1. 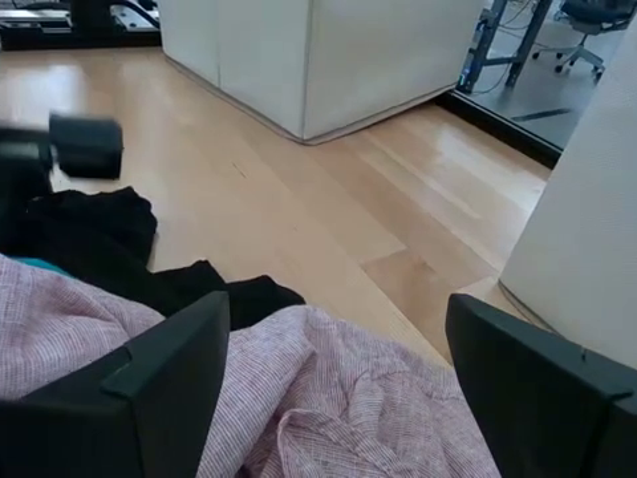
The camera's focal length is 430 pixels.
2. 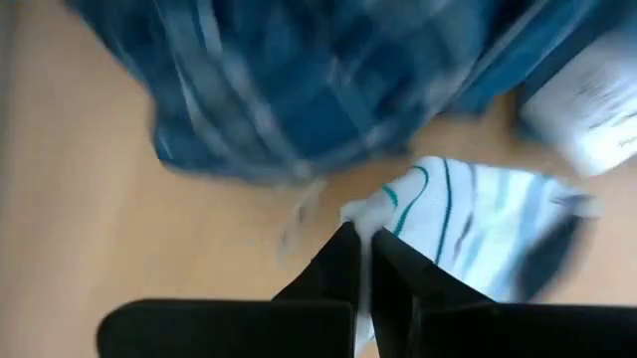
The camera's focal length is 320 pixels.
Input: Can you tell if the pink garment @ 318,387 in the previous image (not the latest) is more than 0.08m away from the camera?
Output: yes
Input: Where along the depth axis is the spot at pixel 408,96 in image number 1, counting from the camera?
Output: ~0.522m
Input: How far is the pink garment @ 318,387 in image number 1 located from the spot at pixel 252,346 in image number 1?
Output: ~0.030m
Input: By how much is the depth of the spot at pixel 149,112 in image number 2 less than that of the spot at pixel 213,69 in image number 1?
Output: 0.314m
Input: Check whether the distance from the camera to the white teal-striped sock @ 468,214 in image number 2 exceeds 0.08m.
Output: yes
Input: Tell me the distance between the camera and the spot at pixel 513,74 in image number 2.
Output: ~0.119m
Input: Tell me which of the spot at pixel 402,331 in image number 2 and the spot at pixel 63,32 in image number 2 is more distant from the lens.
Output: the spot at pixel 63,32 in image number 2
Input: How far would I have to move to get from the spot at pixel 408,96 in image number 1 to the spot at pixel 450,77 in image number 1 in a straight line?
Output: ~0.097m
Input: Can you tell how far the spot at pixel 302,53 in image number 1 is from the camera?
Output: ~0.379m
